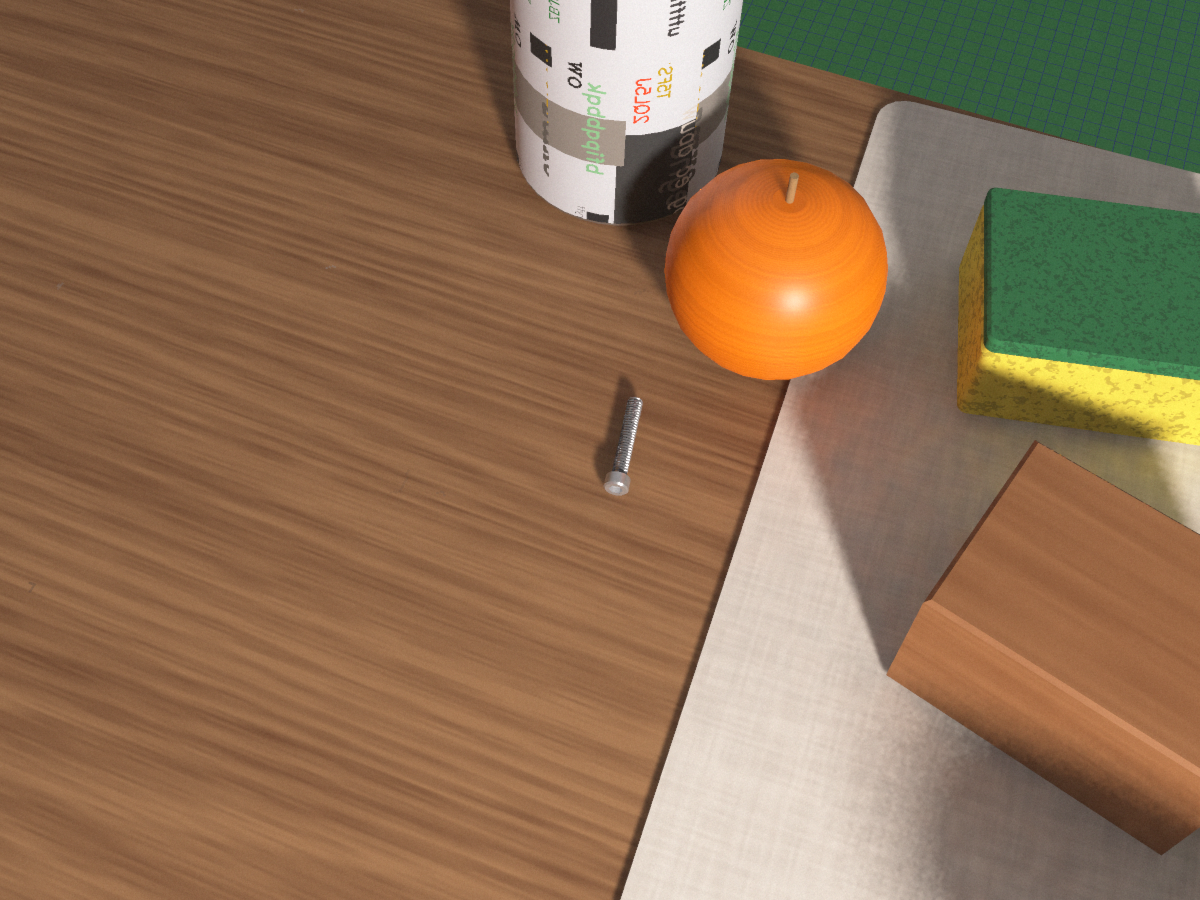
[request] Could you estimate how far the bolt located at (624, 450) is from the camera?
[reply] 16.4 inches.
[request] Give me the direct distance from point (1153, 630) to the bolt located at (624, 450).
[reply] 6.3 inches.
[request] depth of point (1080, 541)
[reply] 13.9 inches.
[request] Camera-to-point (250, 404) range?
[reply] 17.0 inches.
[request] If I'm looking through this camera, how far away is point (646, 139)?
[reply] 17.1 inches.
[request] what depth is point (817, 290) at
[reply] 15.4 inches.
